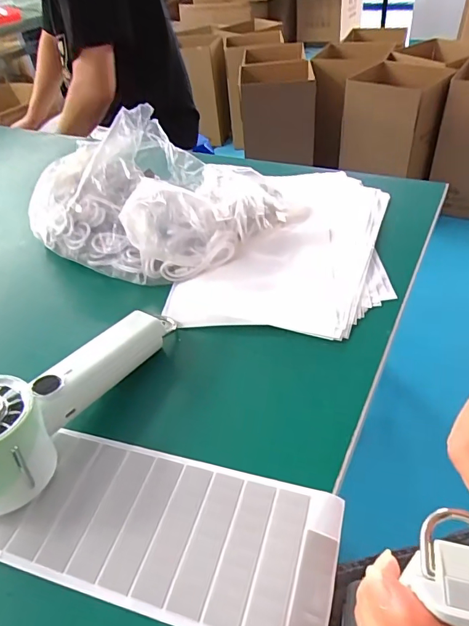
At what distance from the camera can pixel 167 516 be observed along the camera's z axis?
0.271 metres

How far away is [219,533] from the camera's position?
25.8 centimetres

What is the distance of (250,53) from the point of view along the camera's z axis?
1990 millimetres

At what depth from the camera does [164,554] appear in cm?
25.6

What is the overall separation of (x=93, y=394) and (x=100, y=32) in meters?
1.011

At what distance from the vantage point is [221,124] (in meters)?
2.478

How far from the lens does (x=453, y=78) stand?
57.16 inches

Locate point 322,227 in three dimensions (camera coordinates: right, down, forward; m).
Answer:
(0.093, -0.090, 0.464)

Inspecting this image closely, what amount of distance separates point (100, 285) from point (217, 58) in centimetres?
212.6

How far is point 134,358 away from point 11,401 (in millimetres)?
93

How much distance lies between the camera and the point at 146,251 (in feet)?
1.324

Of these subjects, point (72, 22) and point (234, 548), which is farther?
point (72, 22)

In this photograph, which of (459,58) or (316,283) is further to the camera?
(459,58)

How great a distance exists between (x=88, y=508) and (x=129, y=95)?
1.115m

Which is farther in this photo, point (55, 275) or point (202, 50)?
point (202, 50)

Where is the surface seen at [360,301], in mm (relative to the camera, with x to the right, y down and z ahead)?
(110, -10, 382)

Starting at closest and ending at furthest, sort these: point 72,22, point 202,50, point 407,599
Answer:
point 407,599 → point 72,22 → point 202,50

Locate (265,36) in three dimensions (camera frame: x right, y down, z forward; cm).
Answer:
(13.9, -123.4, 196.4)

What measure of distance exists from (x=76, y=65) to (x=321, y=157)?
126.3 centimetres

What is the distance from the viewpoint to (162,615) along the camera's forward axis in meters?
0.231

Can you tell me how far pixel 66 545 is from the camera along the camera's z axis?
0.264m

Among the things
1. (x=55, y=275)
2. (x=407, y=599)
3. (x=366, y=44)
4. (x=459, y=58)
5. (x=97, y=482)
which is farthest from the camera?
(x=366, y=44)

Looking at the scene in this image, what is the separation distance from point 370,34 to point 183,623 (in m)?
2.159
